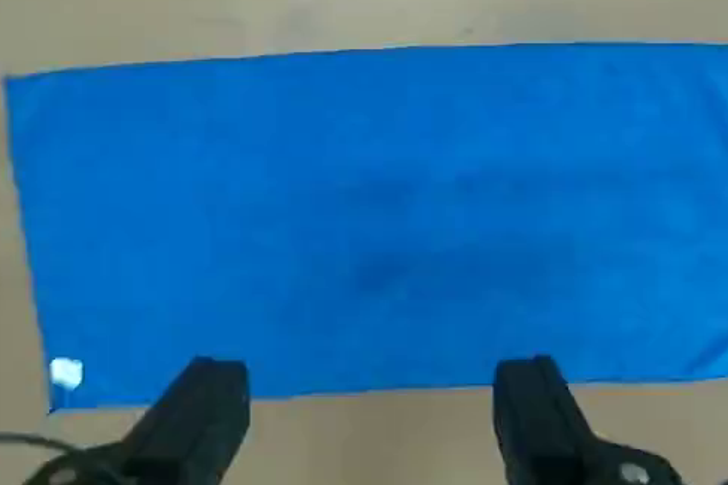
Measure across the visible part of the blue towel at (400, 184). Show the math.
True span ≈ 34.0 cm
Edge pixels: (395, 50), (410, 387)
Apparent span = √((410 - 395)² + (387 - 50)²) = 337 px
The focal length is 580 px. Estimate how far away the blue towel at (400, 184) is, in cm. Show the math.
Depth = focal length × true span / apparent span = 580 × 34.0 / 337 = 58.5 cm
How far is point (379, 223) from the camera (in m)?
0.566
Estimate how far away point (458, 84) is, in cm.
54.5
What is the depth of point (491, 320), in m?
0.586
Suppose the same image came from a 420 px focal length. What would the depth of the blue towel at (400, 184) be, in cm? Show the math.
Depth = focal length × true span / apparent span = 420 × 34.0 / 337 = 42.4 cm
